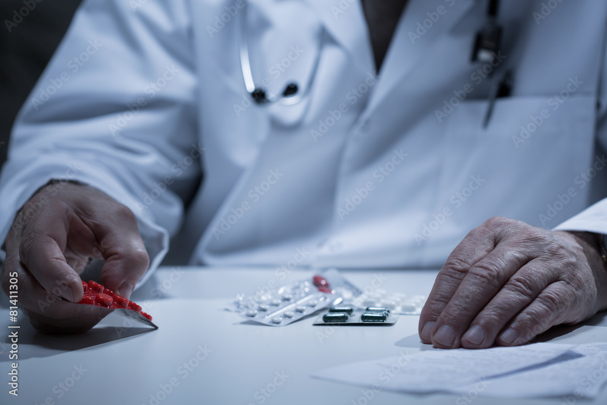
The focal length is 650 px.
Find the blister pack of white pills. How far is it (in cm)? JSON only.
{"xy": [294, 299], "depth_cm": 45.4}
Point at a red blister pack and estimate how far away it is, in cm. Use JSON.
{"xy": [113, 302], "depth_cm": 39.5}
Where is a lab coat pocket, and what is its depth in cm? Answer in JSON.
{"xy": [518, 158], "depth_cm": 57.6}
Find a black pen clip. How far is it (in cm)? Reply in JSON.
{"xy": [499, 93], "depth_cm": 59.6}
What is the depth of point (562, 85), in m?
0.576
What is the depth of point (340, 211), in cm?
60.4
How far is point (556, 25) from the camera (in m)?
0.578
